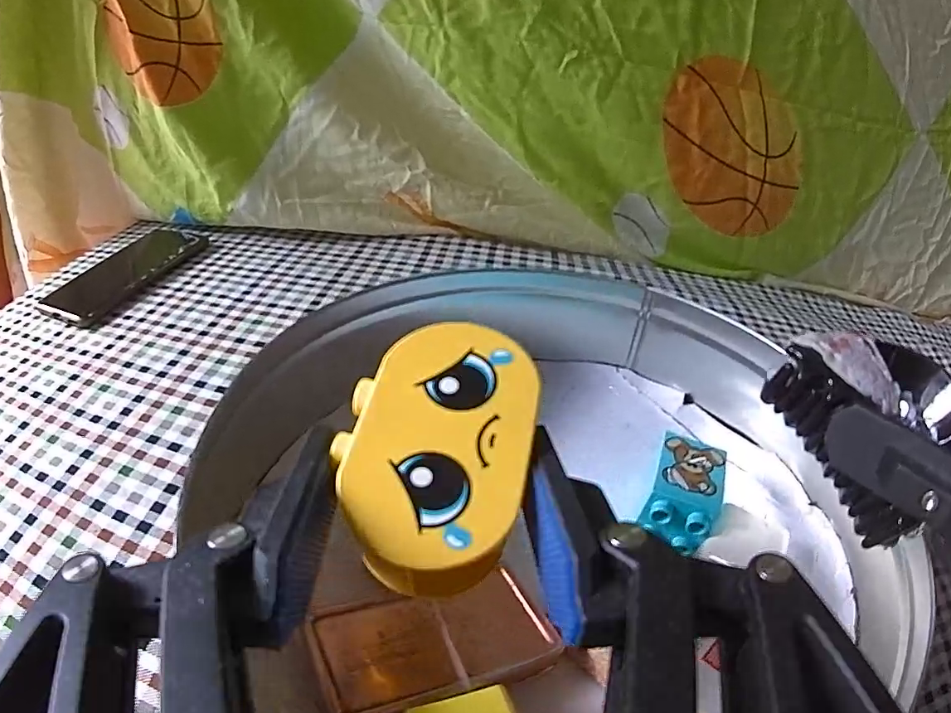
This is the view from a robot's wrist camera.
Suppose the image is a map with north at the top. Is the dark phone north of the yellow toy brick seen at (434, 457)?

Yes

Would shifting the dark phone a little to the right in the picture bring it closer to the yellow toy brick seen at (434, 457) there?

Yes

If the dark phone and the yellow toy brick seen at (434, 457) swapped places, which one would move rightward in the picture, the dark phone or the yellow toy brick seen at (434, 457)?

The dark phone

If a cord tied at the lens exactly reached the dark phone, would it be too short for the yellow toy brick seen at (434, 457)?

No

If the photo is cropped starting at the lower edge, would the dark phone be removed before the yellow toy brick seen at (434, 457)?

No

